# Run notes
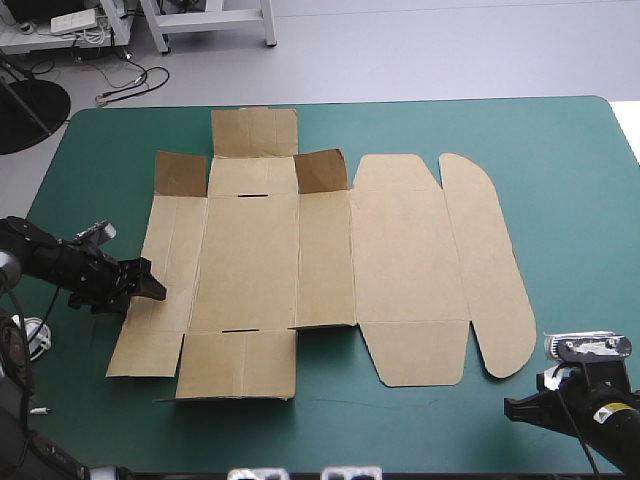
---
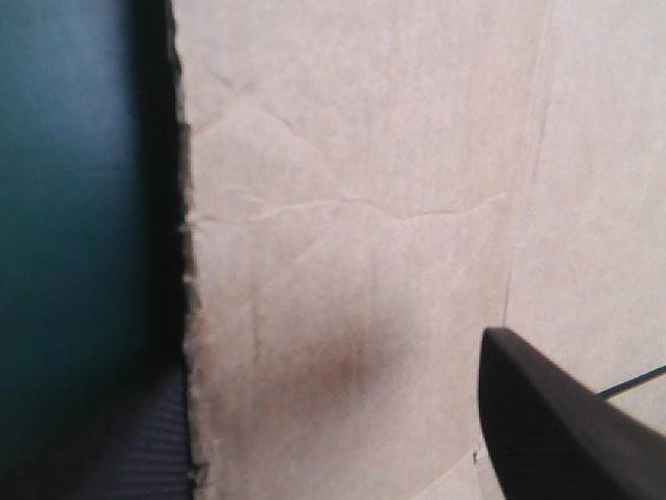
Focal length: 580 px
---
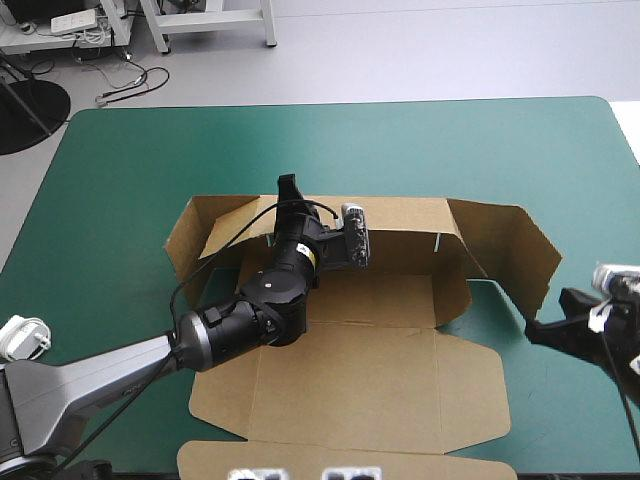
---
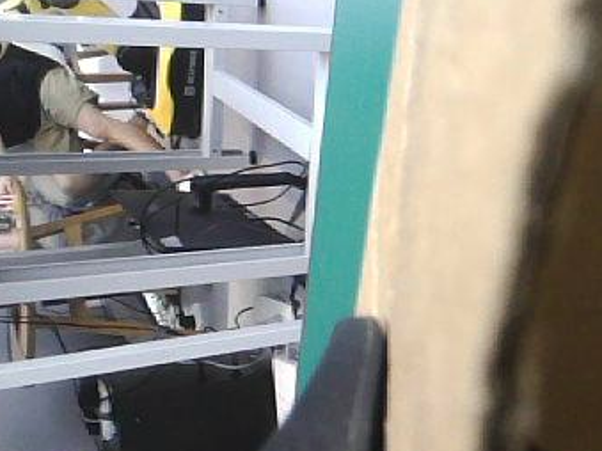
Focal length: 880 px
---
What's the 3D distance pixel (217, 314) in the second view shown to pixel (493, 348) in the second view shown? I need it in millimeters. 53 mm
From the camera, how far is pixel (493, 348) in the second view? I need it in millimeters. 108 mm
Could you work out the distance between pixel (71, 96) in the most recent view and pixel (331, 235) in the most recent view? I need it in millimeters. 3481 mm
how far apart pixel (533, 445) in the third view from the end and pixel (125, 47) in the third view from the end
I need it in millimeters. 94 mm
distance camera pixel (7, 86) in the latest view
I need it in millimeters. 3836 mm
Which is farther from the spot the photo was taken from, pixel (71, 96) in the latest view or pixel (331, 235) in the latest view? pixel (71, 96) in the latest view
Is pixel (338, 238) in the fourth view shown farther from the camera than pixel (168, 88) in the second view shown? yes
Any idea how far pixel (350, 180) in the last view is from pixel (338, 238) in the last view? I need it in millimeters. 51 mm
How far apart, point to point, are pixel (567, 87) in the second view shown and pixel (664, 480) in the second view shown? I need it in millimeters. 120 mm
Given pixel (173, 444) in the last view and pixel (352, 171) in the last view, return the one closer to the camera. pixel (352, 171) in the last view
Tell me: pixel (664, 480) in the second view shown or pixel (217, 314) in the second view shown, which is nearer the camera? pixel (664, 480) in the second view shown
